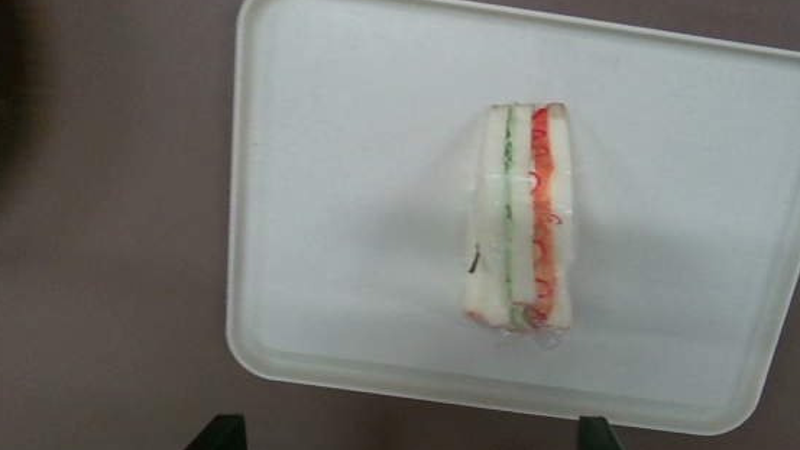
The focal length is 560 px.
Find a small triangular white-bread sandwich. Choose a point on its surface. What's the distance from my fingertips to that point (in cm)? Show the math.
Where the fingertips would meet: at (416, 423), depth ≈ 16.3 cm
Small triangular white-bread sandwich: at (522, 214), depth ≈ 32.5 cm
Forward = object depth - fingertip depth = 32.5 - 16.3 = 16.2 cm
Right of the fingertips ≈ 4.9 cm
Down from the fingertips ≈ -6.9 cm
Total distance = sqrt(forward^2 + right^2 + down^2) = sqrt(16.2^2 + 4.9^2 + (-6.9)^2) = 18.3 cm
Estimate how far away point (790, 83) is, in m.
0.349
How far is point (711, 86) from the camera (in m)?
0.350
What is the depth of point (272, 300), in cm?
39.2
